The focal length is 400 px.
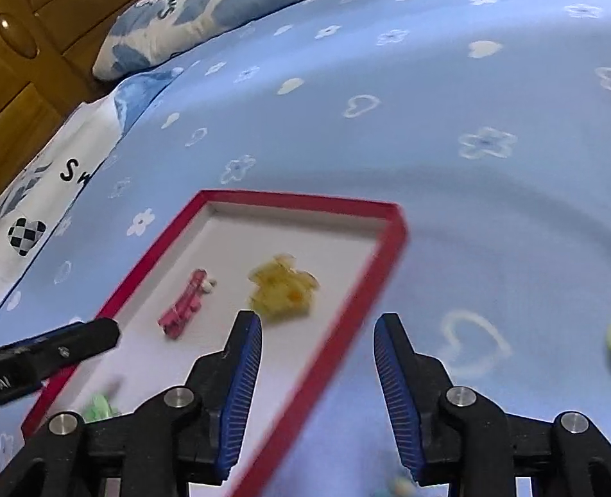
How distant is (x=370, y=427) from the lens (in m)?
0.180

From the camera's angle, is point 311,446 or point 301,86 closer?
point 311,446

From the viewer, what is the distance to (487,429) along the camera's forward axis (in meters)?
0.067

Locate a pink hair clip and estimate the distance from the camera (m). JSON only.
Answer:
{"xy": [185, 313], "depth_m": 0.289}

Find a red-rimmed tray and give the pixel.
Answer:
[355, 287]

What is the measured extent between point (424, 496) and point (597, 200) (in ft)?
0.619

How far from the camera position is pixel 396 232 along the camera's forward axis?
0.233m

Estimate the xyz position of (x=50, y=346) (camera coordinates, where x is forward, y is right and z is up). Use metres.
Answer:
(0.157, -0.122, -0.049)

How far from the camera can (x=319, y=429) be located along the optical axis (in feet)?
0.626

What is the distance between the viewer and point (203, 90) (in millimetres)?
628

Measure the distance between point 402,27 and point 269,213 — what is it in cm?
32.8

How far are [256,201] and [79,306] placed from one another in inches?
9.54

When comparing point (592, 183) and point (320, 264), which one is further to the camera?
point (320, 264)

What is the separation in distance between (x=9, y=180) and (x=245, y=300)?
954mm

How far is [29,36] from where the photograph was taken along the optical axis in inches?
32.72

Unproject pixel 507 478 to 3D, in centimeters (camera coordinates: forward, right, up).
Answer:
(5.4, 3.5, -4.1)

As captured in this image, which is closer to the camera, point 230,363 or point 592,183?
point 230,363

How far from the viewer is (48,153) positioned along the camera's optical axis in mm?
801

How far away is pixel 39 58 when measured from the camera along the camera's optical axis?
0.867m
